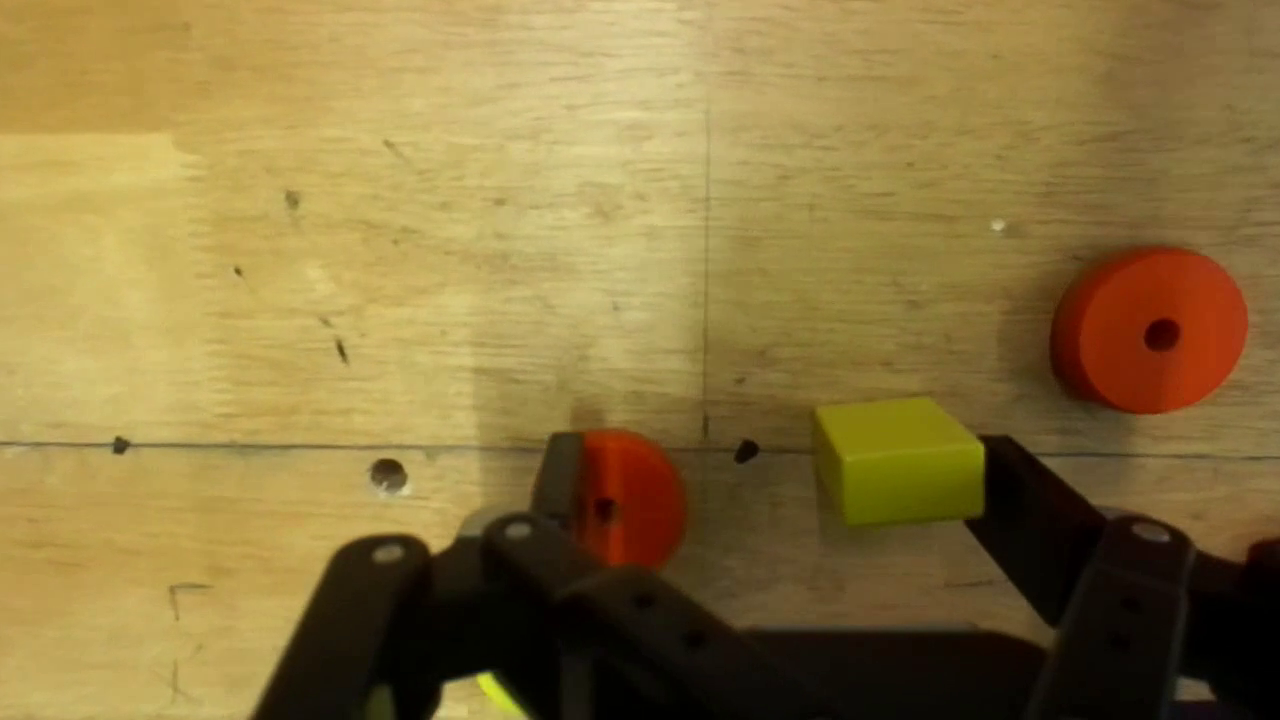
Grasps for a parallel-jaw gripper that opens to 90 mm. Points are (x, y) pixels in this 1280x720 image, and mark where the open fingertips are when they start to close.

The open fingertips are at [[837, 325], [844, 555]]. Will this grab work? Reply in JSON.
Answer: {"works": true}

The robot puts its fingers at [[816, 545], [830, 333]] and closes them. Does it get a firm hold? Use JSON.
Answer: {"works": true}

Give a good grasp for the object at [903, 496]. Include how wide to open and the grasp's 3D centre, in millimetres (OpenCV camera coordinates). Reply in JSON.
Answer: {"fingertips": [[851, 350], [873, 532]], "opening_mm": 44, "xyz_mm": [50, 18, 166]}

